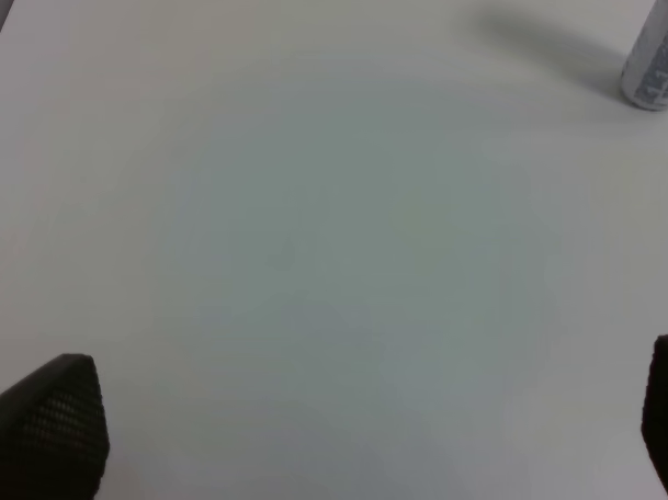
Question: How far in front of the end effector tip, along its axis, is the blue bottle @ (666, 54)?
Options: 0.173 m | 0.355 m
Answer: 0.355 m

Question: From the wrist cam's point of view, where is the blue bottle @ (666, 54) relative to the gripper's aim, horizontally and vertically?
Options: 0.206 m to the right, then 0.006 m up | 0.206 m to the left, then 0.006 m up
Answer: 0.206 m to the right, then 0.006 m up

